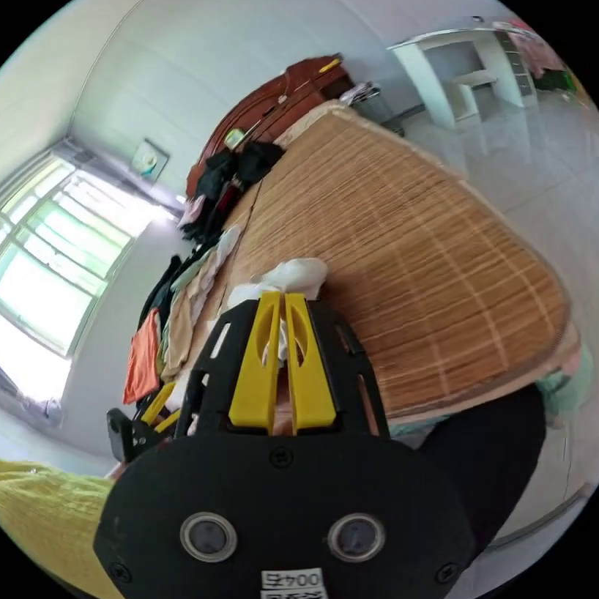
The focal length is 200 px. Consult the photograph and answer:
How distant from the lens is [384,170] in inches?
16.70

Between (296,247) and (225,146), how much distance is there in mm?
1860

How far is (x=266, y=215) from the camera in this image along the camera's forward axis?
0.792m

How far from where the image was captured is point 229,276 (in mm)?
748

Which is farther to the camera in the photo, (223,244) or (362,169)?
(223,244)

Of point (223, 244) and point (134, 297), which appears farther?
point (134, 297)

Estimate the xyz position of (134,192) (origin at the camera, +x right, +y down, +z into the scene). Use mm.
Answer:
(-1937, -1282, 1745)

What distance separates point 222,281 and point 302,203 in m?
0.429

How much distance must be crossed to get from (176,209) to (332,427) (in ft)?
9.280

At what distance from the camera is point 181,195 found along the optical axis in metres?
2.104

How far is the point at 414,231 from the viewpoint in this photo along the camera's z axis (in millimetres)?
297

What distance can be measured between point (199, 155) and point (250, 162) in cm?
96.0

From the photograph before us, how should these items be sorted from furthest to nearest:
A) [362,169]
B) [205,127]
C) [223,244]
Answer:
[205,127]
[223,244]
[362,169]

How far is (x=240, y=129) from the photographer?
1.465 metres

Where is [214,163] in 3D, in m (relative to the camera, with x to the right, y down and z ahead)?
(-0.691, -1.132, 1.394)

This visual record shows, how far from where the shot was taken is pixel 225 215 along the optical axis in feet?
4.605

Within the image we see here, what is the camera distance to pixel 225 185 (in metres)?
1.408

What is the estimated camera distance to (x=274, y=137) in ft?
4.719

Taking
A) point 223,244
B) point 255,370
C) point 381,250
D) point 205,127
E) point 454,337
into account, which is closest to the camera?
point 255,370

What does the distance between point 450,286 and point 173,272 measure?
4.066 feet

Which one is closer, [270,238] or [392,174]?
[392,174]

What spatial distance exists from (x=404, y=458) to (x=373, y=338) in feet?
0.726

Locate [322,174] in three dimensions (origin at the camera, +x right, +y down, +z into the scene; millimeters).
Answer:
(85, -433, 638)
